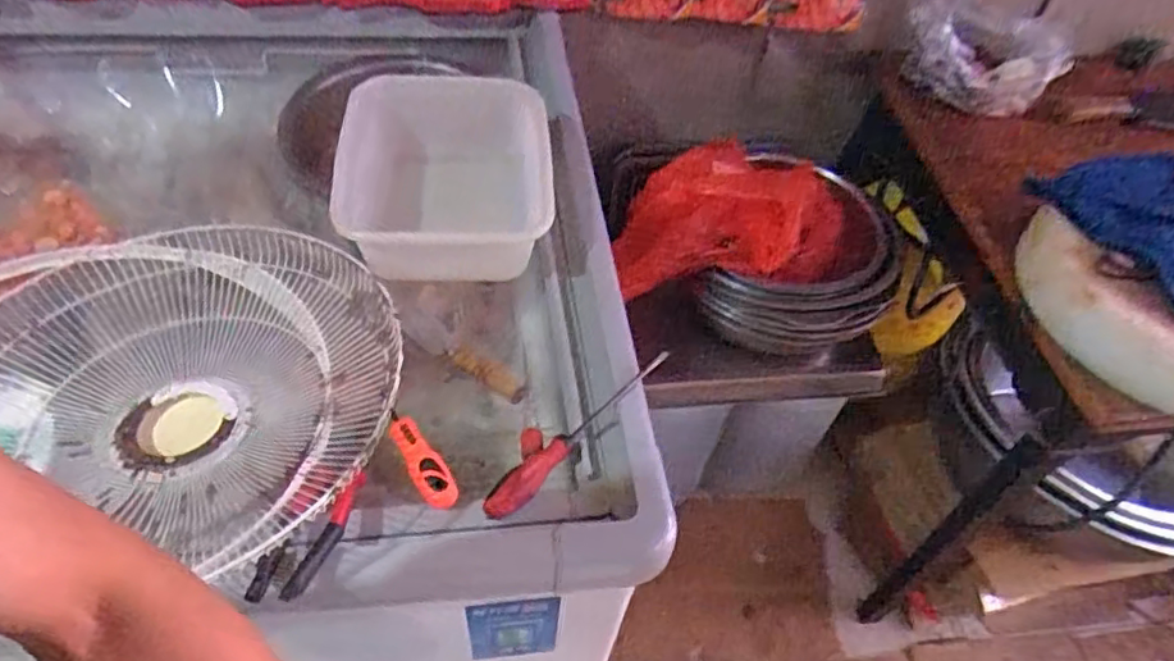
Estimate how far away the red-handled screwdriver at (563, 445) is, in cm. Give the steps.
Edges: (663, 351), (500, 519)
Actual span across the line of sight ≈ 23.1 cm
Span in the image = √((663 - 500)² + (519 - 351)²) = 234 px
Focal length ≈ 740 px
Depth = focal length · actual span / span in the image = 740 · 23.1 / 234 = 73.1 cm
